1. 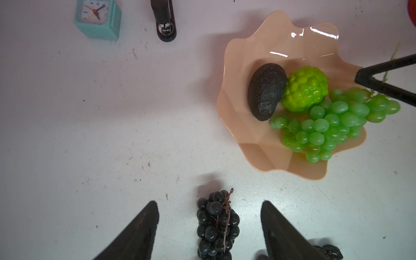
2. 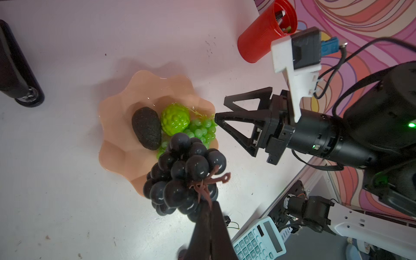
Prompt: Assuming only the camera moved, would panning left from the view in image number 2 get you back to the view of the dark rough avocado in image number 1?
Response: yes

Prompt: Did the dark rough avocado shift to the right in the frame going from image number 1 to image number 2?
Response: no

